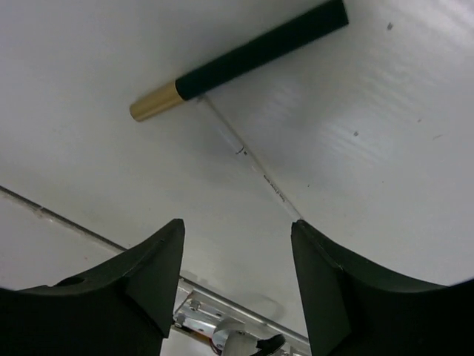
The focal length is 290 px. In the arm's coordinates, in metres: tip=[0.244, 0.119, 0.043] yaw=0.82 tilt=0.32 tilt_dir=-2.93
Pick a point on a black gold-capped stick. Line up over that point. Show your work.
Black gold-capped stick: at (259, 48)
Spot straight below the gripper: (260, 159)
Error right in the picture ≈ -0.002 m
Error up in the picture ≈ 0.071 m
Picture right, in the arm's axes = (cos(yaw), sin(yaw)) = (cos(0.82), sin(0.82)) = (0.682, 0.731)
Picture up, in the arm's axes = (-sin(yaw), cos(yaw)) = (-0.731, 0.682)
Move = error right × picture right + error up × picture up = -0.002 × (0.682, 0.731) + 0.071 × (-0.731, 0.682) = (-0.053, 0.047) m
Goal = tip + move = (0.244, 0.119) + (-0.053, 0.047) = (0.191, 0.166) m
Length of the move = √((-0.053)² + 0.047²) = 0.071 m
Already lined up (within 0.02 m)? 0.071 ≥ 0.02, so no
